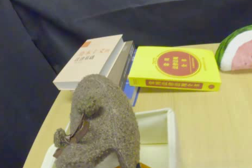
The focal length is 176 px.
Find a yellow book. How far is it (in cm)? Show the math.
Pixel: (175, 69)
Endpoints: (131, 66), (218, 70)
Span in pixels = √((218 - 131)² + (70 - 66)²) = 87 px
Physical span ≈ 26.6 cm
Depth = focal length · physical span / span in pixels = 176 · 26.6 / 87 = 53.8 cm
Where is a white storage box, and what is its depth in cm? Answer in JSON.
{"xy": [162, 132], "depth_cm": 31.0}
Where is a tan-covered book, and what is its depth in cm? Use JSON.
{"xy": [88, 61], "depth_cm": 54.5}
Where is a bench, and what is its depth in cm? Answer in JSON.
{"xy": [238, 143], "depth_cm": 34.1}
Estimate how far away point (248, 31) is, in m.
0.457
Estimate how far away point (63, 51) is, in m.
0.901
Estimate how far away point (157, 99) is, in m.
0.502
